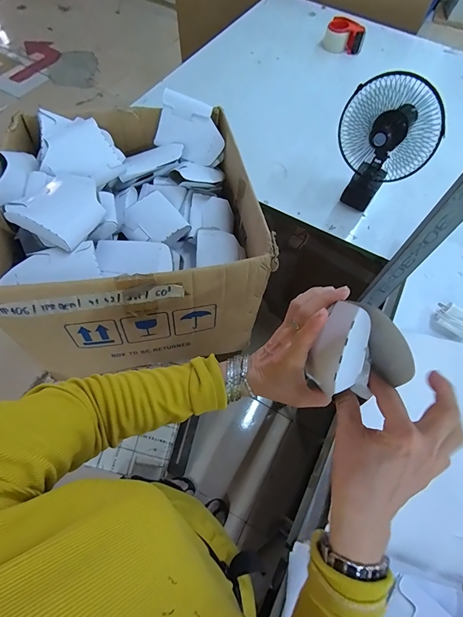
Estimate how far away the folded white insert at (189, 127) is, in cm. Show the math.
Edges: (159, 121), (224, 145)
Physical size ≈ 15.6 cm
Apparent size = √((224 - 159)² + (145 - 121)²) = 69 px
Focal length ≈ 320 px
Distance from the camera = focal length × physical size / apparent size = 320 × 15.6 / 69 = 72.3 cm
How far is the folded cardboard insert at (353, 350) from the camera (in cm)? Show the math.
Edges: (305, 367), (415, 367)
Physical size ≈ 10.3 cm
Apparent size = 415 - 305 = 110 px
Distance from the camera = focal length × physical size / apparent size = 320 × 10.3 / 110 = 30.0 cm
